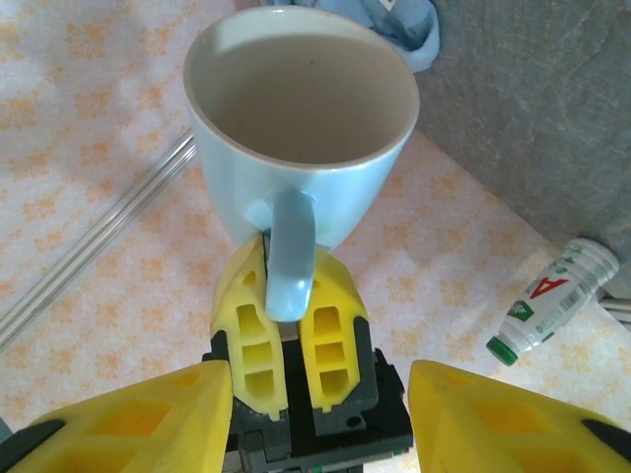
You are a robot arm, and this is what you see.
- Tell me the distance from the viewpoint to pixel (570, 109).
- ~36.6 cm.
- How much further away from here is pixel (572, 64) than pixel (311, 448)?
- ~17.8 cm.
- Would you say the small bottle located at (552, 301) is behind pixel (484, 272), depth-wise, from the camera's view? Answer yes or no.
- No.
- Depth-wise, which is further back, pixel (456, 290) or pixel (173, 430)?
- Pixel (456, 290).
- Say how far pixel (572, 64) is from the small bottle located at (552, 301).
- ~30.3 cm.
- Pixel (567, 117) is how far from the camera?
- ~37.7 cm.
